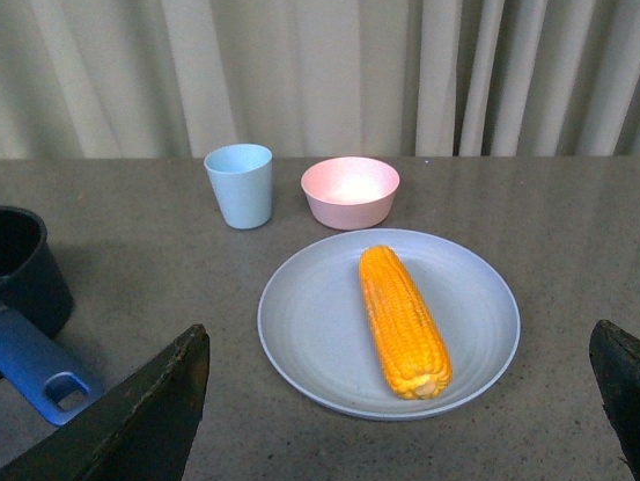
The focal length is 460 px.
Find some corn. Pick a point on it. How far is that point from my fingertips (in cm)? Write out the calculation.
Where the fingertips would meet: at (396, 335), depth ~ 10.0 cm
Corn: at (412, 352), depth ~ 33.1 cm
Forward = object depth - fingertip depth = 33.1 - 10.0 = 23.1 cm
Right of the fingertips ~ 3.0 cm
Down from the fingertips ~ 6.5 cm
Distance = sqrt(forward**2 + right**2 + down**2) = sqrt(23.1**2 + 3.0**2 + 6.5**2) = 24.2 cm
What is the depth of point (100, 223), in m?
0.556
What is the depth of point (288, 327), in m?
0.396
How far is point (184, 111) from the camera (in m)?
0.674
